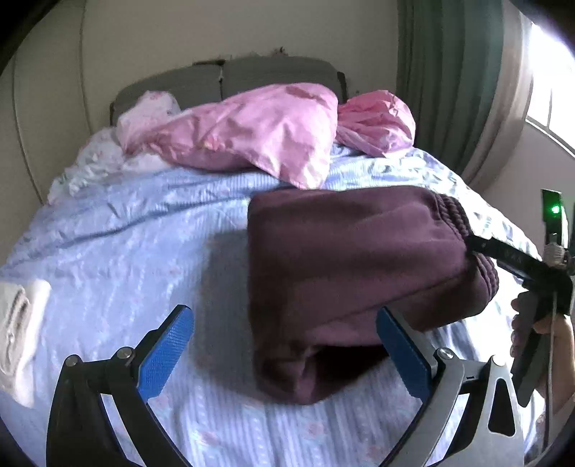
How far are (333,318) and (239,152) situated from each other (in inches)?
14.53

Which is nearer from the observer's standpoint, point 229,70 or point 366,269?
point 366,269

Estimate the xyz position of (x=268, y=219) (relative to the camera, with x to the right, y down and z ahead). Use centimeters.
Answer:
(-1.8, -2.7, 24.4)

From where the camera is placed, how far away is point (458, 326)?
0.219 meters

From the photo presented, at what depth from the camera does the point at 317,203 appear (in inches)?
9.24

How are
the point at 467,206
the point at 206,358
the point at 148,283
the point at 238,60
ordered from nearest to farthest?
the point at 206,358
the point at 148,283
the point at 467,206
the point at 238,60

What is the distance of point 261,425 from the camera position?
15.6 cm

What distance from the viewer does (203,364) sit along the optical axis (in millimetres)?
196

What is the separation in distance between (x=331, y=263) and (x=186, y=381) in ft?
0.621

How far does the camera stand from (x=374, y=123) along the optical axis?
544mm

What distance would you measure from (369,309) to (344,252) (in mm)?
53

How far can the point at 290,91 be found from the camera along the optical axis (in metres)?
0.534

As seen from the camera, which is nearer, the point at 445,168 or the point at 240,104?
the point at 240,104

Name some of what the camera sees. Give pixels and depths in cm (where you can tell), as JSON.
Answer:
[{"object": "grey headboard", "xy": [230, 78], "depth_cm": 122.7}, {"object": "dark maroon pants", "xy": [352, 273], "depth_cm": 16.9}, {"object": "blue striped bedspread", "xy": [143, 244], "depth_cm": 31.2}, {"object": "white folded cloth", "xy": [18, 331]}]

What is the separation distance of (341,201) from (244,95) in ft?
1.712

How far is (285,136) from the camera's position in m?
0.420

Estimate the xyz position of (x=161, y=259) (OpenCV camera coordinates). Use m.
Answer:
(-0.183, 0.023, 0.293)

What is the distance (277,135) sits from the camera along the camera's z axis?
416mm
